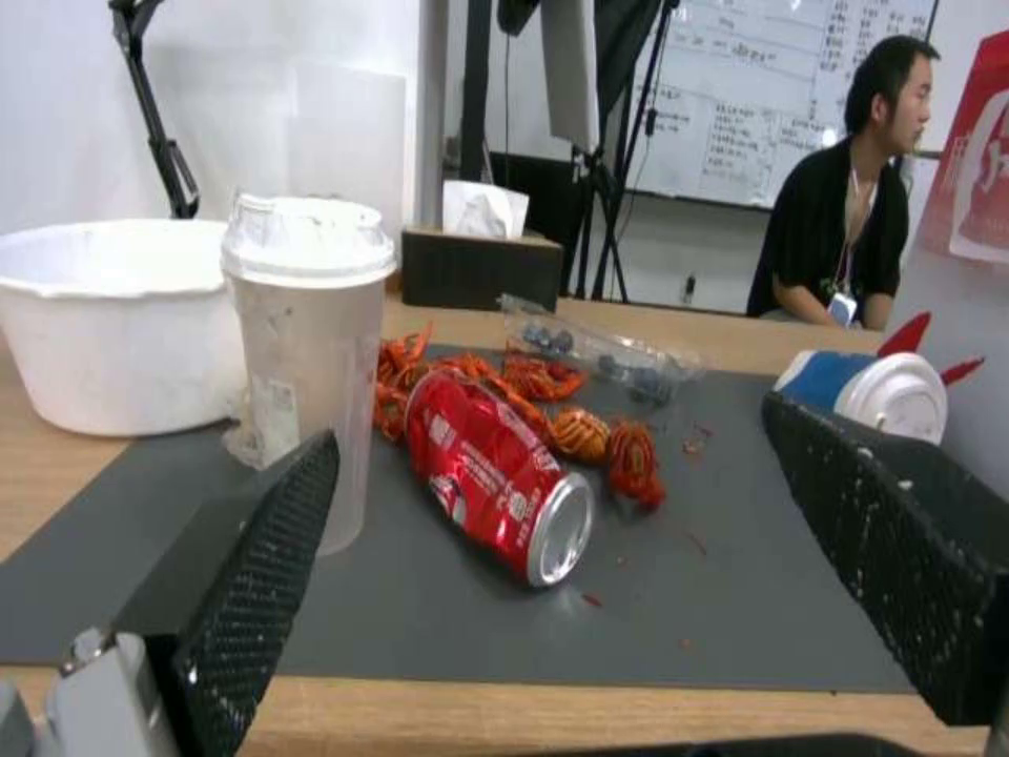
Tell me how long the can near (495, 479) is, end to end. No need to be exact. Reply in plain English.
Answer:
It measures roughly 14 cm.
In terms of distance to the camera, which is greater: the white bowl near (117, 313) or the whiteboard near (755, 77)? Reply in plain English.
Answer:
The whiteboard is more distant.
